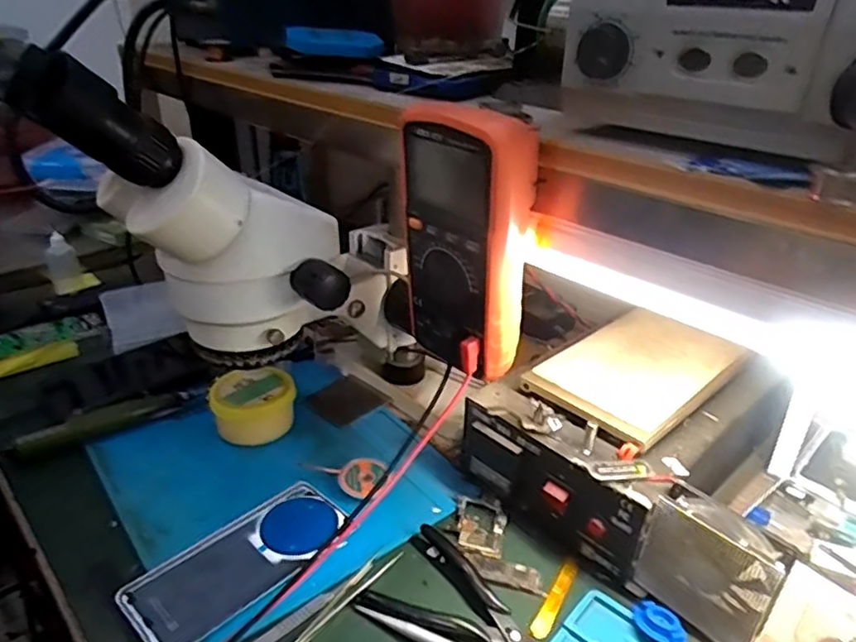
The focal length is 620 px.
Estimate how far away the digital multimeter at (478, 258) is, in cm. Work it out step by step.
Endpoints: (480, 106), (480, 378)
Real size ≈ 18.3 cm
Apparent size = 378 - 106 = 272 px
Depth = focal length · real size / apparent size = 620 · 18.3 / 272 = 41.7 cm
